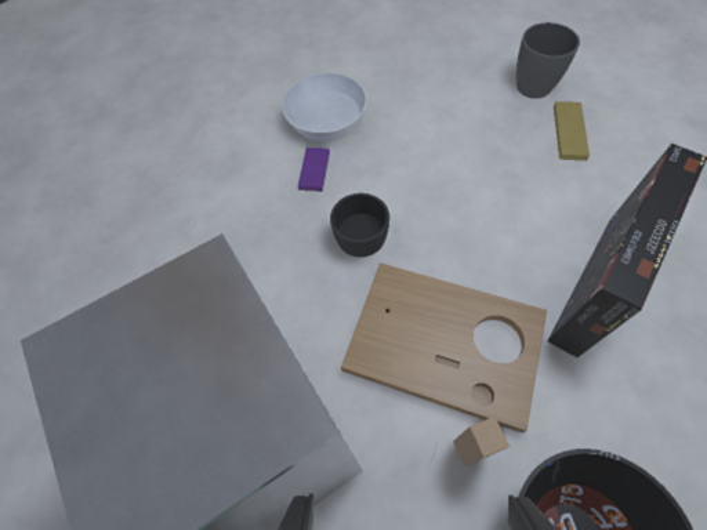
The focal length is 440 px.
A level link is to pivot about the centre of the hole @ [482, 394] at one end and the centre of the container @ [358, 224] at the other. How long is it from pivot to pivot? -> Around 7 inches.
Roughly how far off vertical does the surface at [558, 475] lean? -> Around 27°.
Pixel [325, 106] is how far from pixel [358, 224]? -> Around 7 inches.
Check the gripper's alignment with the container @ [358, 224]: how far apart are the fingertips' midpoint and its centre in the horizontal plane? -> Around 9 inches.
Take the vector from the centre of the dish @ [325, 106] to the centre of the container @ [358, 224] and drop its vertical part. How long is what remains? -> Around 7 inches.
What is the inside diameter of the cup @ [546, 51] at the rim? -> Around 2 inches.
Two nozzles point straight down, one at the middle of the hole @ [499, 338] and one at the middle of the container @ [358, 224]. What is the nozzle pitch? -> Around 6 inches.
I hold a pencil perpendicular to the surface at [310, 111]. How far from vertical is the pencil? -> Around 0°.
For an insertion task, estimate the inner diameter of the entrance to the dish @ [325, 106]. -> Around 4 inches.
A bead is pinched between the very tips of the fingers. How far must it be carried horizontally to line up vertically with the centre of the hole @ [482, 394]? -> Around 4 inches.
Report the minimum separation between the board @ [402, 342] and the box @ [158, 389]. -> Around 1 inch.
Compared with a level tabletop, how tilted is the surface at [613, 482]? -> Around 63°.
